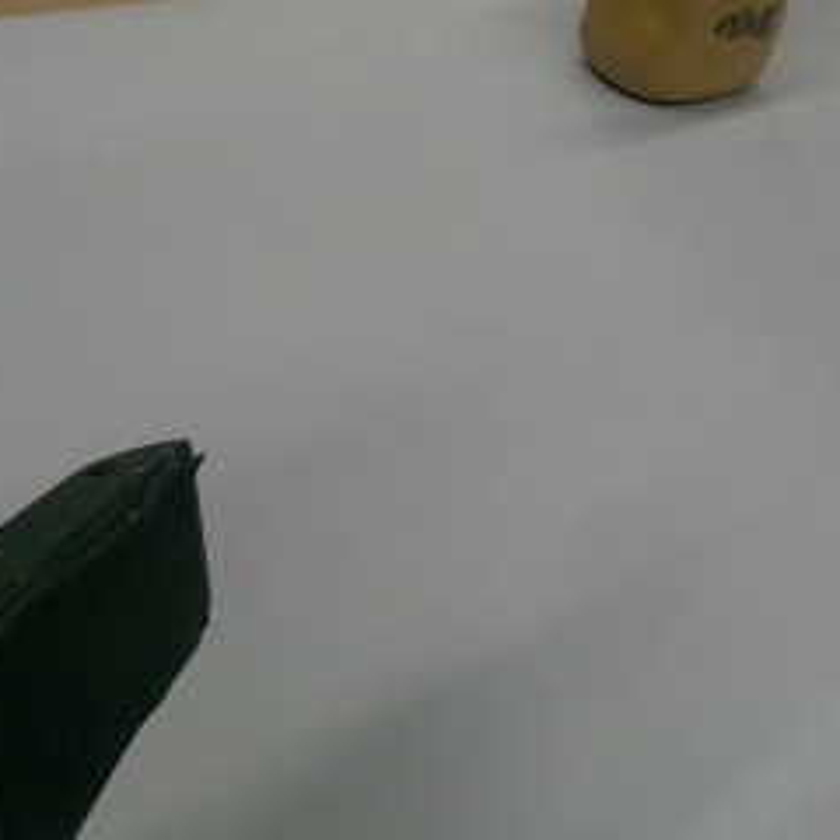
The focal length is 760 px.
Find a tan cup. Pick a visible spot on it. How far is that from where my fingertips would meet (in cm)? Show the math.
Where the fingertips would meet: at (559, 471), depth: about 11.4 cm
Tan cup: at (680, 50), depth: about 29.8 cm
Forward = object depth - fingertip depth = 29.8 - 11.4 = 18.4 cm
Right of the fingertips: about 6.4 cm
Down from the fingertips: about -15.3 cm
Total distance = sqrt(forward^2 + right^2 + down^2) = sqrt(18.4^2 + 6.4^2 + (-15.3)^2) = 24.8 cm
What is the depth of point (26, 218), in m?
0.223
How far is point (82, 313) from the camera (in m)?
0.198
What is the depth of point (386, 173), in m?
0.261
